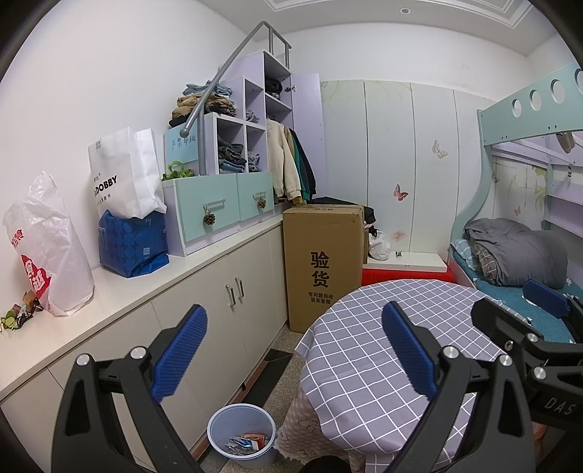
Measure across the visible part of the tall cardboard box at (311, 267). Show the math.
Physical size ~ 45.6 cm
Edges: (285, 269), (361, 266)
Size in pixels = sqrt((361 - 285)**2 + (269 - 266)**2) = 76 px
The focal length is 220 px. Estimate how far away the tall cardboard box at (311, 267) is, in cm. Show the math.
Distance from the camera = focal length * physical size / size in pixels = 220 * 45.6 / 76 = 132.0 cm
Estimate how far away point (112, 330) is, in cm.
38.5
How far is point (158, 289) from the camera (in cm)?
54.6
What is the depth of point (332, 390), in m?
0.308
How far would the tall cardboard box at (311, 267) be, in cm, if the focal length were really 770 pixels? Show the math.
Distance from the camera = focal length * physical size / size in pixels = 770 * 45.6 / 76 = 462.0 cm
